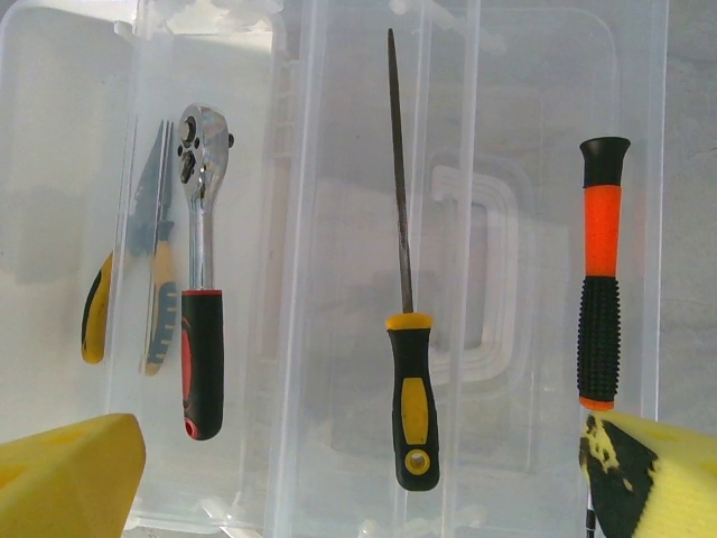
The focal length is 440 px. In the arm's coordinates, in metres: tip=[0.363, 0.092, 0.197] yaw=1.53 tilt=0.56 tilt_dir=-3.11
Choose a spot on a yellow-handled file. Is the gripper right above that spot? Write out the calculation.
Yellow-handled file: pixel (411, 392)
Going straight down, the gripper lands at: (372, 356)
Offset right in the picture ≈ 0.015 m
Offset up in the picture ≈ -0.001 m
Picture right, in the arm's axes = (cos(yaw), sin(yaw)) = (cos(1.53), sin(1.53)) = (0.041, 0.999)
Picture up, in the arm's axes = (-sin(yaw), cos(yaw)) = (-0.999, 0.041)
Move = offset right * picture right + offset up * picture up = 0.015 * (0.041, 0.999) + (-0.001) * (-0.999, 0.041) = (0.002, 0.015) m
New position = tip + move = (0.363, 0.092) + (0.002, 0.015) = (0.365, 0.107) m
Length of the move = sqrt(0.002^2 + 0.015^2) = 0.015 m
Lined up (within 0.02 m)? 0.015 < 0.02, so yes
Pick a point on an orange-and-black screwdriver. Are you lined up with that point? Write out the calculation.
Orange-and-black screwdriver: pixel (599, 280)
Going straight down, the gripper lands at: (372, 356)
Offset right in the picture ≈ 0.081 m
Offset up in the picture ≈ 0.036 m
Picture right, in the arm's axes = (cos(yaw), sin(yaw)) = (cos(1.53), sin(1.53)) = (0.041, 0.999)
Picture up, in the arm's axes = (-sin(yaw), cos(yaw)) = (-0.999, 0.041)
Move = offset right * picture right + offset up * picture up = 0.081 * (0.041, 0.999) + 0.036 * (-0.999, 0.041) = (-0.033, 0.082) m
New position = tip + move = (0.363, 0.092) + (-0.033, 0.082) = (0.330, 0.174) m
Length of the move = sqrt((-0.033)^2 + 0.082^2) = 0.088 m
Lined up (within 0.02 m)? 0.088 >= 0.02, so no
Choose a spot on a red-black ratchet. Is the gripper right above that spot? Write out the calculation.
Red-black ratchet: pixel (202, 336)
Going straight down, the gripper lands at: (372, 356)
Offset right in the picture ≈ -0.074 m
Offset up in the picture ≈ 0.017 m
Picture right, in the arm's axes = (cos(yaw), sin(yaw)) = (cos(1.53), sin(1.53)) = (0.041, 0.999)
Picture up, in the arm's axes = (-sin(yaw), cos(yaw)) = (-0.999, 0.041)
Move = offset right * picture right + offset up * picture up = -0.074 * (0.041, 0.999) + 0.017 * (-0.999, 0.041) = (-0.020, -0.073) m
New position = tip + move = (0.363, 0.092) + (-0.020, -0.073) = (0.343, 0.019) m
Length of the move = sqrt((-0.020)^2 + (-0.073)^2) = 0.076 m
Lined up (within 0.02 m)? 0.076 >= 0.02, so no
